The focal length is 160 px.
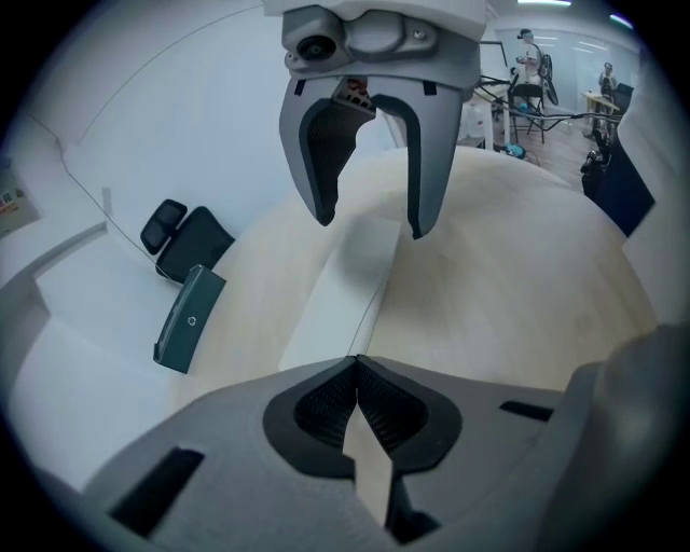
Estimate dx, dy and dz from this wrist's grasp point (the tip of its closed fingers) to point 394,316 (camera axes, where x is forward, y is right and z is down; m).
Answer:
(0.017, 0.027, -0.021)

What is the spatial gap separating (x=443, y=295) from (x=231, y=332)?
301 mm

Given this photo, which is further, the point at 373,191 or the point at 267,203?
the point at 267,203

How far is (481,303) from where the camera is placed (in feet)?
0.327

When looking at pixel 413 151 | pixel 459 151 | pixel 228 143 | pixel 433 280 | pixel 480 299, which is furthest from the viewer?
pixel 228 143

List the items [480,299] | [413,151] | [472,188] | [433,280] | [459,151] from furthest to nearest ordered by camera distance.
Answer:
[459,151] → [472,188] → [433,280] → [480,299] → [413,151]

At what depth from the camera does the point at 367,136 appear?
119.8cm

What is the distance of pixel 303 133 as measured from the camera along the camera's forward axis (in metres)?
0.087

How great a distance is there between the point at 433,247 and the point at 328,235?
0.495 ft

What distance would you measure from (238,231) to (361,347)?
1300mm

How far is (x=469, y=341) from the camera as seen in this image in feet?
0.300

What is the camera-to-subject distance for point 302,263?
9.04 inches

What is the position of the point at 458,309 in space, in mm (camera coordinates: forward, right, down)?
(106, 79, 25)

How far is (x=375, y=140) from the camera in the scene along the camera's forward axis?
1253 millimetres

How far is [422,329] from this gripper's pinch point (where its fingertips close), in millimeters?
47

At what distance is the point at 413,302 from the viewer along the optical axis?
0.414 feet

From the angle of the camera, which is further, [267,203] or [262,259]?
[267,203]

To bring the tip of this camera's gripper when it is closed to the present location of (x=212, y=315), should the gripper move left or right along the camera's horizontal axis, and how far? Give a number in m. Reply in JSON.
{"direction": "left", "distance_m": 0.317}

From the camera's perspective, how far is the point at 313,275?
204 millimetres

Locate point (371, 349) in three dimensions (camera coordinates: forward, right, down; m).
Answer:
(0.120, 0.016, 0.058)

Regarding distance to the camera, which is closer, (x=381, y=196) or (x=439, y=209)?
(x=439, y=209)

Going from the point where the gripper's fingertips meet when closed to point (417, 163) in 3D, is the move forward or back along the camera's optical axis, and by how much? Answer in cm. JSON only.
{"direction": "back", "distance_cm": 3.5}

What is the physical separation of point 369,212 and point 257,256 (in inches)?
10.44

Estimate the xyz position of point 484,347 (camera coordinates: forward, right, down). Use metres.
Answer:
(0.084, 0.088, 0.047)

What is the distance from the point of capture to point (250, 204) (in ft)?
3.328

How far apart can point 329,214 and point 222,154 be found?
1263 millimetres

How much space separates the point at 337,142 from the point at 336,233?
0.129m
